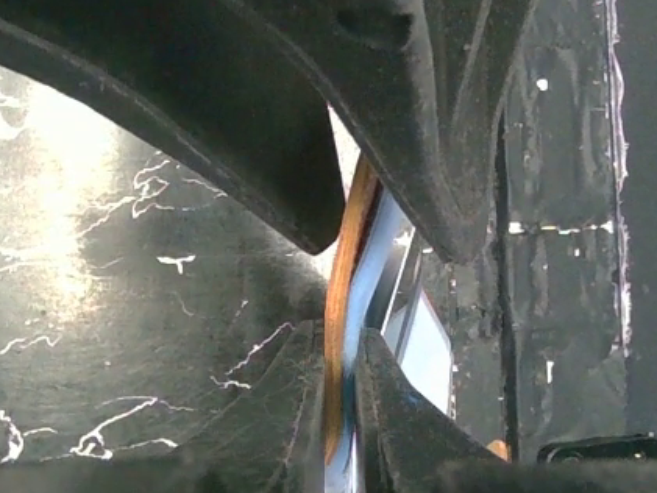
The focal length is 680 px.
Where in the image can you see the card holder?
[336,280]

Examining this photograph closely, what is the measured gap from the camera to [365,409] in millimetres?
96

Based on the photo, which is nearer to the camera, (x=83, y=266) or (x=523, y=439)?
(x=83, y=266)

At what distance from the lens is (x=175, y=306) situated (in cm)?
30.8

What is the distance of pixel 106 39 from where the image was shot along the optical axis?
0.098 metres

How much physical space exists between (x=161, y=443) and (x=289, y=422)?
23.4 cm

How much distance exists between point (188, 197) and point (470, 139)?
215 mm

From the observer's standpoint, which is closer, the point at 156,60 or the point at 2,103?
the point at 156,60

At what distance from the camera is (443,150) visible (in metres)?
0.103

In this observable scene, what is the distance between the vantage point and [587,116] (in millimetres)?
358

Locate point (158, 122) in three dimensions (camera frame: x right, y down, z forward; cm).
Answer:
(-2.7, -2.0, 11.0)

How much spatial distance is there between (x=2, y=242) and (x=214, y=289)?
0.304 ft

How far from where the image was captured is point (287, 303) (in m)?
0.318

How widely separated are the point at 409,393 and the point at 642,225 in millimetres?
303

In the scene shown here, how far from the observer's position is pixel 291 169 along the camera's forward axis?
0.139 metres

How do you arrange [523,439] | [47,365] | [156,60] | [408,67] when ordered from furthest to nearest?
[523,439], [47,365], [156,60], [408,67]

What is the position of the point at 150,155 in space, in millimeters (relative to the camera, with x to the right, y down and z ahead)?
(-80, -41, 309)

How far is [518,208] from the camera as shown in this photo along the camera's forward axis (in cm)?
34.9
